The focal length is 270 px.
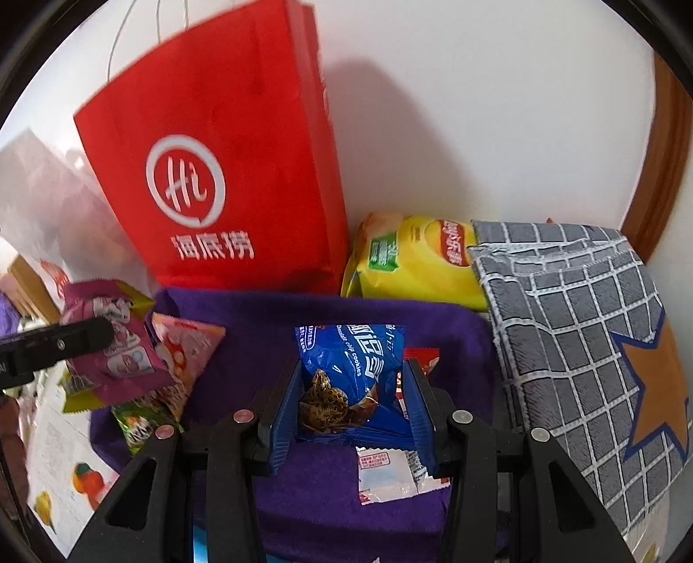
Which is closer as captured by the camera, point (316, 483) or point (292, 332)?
point (316, 483)

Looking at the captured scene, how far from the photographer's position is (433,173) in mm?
278

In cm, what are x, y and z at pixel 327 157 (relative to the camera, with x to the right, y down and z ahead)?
(-1.5, -10.0, 20.2)

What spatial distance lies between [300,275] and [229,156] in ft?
0.38

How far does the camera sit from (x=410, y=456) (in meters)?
0.14

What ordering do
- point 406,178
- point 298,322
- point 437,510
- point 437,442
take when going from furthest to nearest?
point 406,178 → point 298,322 → point 437,510 → point 437,442

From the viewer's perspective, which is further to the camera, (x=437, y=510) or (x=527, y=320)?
(x=527, y=320)

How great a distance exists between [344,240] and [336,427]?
21.3cm

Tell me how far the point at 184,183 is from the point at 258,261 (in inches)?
3.69

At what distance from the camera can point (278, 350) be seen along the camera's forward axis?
23.7 centimetres

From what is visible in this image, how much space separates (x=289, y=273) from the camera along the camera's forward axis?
9.13 inches

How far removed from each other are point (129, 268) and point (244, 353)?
0.20m

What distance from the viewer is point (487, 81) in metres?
0.20

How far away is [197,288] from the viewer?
26.2 centimetres

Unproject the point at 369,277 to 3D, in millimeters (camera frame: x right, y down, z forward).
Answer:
(21, -4, 243)

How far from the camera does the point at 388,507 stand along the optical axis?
0.445ft

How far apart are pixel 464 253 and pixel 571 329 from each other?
13.3 centimetres

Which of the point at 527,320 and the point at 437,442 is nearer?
the point at 437,442

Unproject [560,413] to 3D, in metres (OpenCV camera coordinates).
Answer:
(0.144, 0.087, 0.123)

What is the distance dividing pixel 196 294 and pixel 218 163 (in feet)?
0.50

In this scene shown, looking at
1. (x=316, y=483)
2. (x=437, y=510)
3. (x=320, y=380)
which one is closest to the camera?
(x=320, y=380)

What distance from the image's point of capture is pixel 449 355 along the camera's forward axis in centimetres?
19.3

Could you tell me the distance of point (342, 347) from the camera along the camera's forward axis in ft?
0.37
